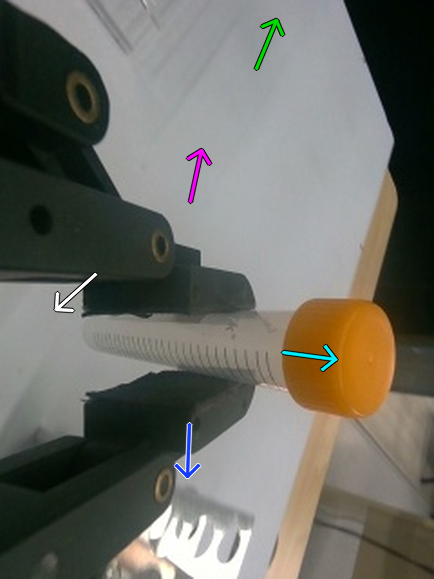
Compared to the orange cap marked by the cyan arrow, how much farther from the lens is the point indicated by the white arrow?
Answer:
Roughly 145 mm
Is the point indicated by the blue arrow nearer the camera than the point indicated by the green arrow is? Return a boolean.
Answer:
True
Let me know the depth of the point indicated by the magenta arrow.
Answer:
Roughly 287 mm
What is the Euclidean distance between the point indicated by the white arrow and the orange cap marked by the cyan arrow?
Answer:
Roughly 177 mm
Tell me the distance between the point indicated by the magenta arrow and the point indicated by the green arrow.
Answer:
Roughly 168 mm
